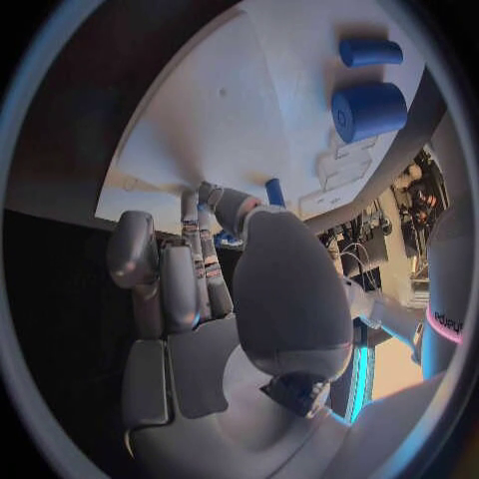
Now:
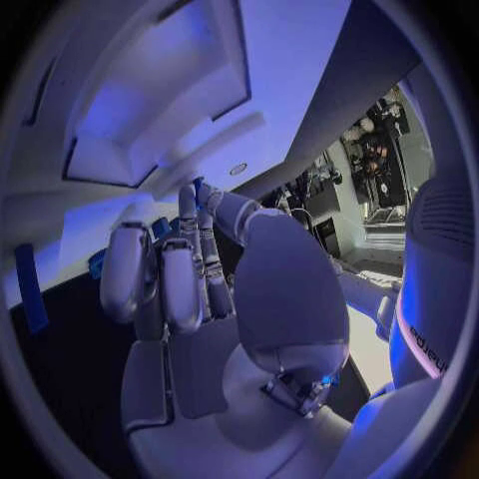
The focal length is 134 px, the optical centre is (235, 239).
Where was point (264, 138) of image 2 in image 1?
[350, 186]
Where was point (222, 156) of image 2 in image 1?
[334, 191]
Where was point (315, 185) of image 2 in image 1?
[366, 231]
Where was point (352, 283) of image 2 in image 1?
[394, 312]
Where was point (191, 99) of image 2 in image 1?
[350, 173]
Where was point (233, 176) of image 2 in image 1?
[328, 204]
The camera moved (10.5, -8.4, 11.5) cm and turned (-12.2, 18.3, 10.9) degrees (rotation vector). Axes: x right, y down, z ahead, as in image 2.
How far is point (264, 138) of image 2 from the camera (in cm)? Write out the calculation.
Match in image 1: (350, 186)
Lens distortion: too large to triangulate
Estimated depth ≈ 12.1 cm
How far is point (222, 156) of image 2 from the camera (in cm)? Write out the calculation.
Match in image 1: (334, 191)
Lens distortion: too large to triangulate
Estimated depth ≈ 11.2 cm
